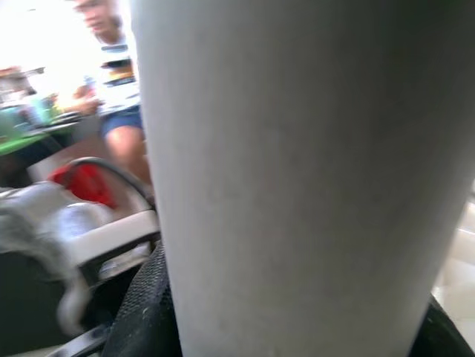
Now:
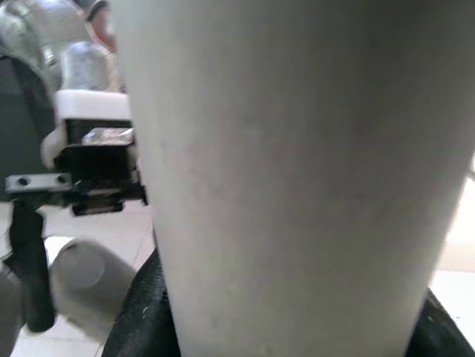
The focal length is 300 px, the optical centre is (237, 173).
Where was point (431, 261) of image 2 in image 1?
on the gripper
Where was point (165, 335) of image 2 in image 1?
on the gripper
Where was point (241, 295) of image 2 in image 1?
out of view
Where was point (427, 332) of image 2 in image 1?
on the gripper
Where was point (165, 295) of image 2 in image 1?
on the gripper
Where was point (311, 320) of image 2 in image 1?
out of view
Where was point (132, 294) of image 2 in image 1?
on the gripper
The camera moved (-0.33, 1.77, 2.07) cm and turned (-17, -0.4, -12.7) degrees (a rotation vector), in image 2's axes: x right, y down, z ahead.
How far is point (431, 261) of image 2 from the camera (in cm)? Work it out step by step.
Same point in image 1: it moves with the camera, so can't triangulate
Depth ≈ 5.7 cm
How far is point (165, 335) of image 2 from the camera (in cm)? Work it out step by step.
Same point in image 1: it moves with the camera, so can't triangulate
Depth ≈ 6.1 cm
